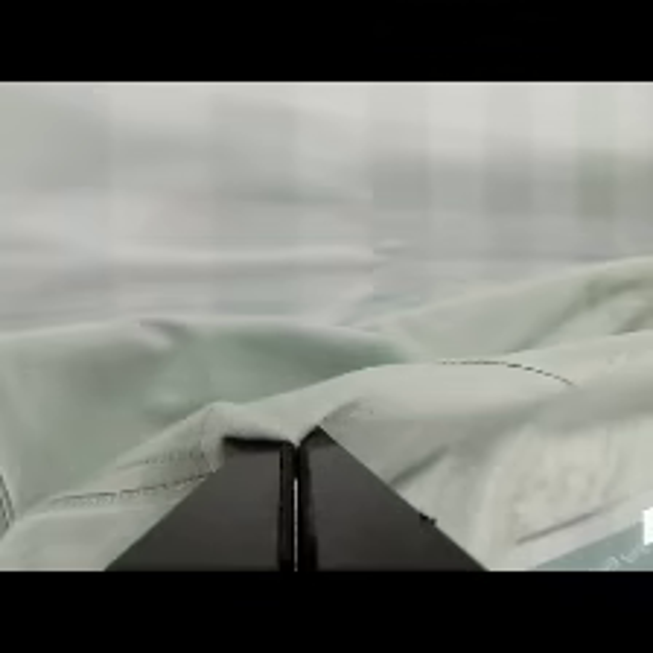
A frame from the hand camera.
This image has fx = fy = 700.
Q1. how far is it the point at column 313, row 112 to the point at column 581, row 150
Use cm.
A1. ~18.8 cm

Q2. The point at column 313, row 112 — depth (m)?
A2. ~0.295 m

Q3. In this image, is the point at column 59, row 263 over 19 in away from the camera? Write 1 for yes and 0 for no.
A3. 0

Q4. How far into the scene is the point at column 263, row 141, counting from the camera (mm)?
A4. ~283 mm

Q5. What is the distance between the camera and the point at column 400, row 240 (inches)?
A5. ~12.9 in

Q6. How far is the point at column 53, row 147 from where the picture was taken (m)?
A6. ~0.236 m

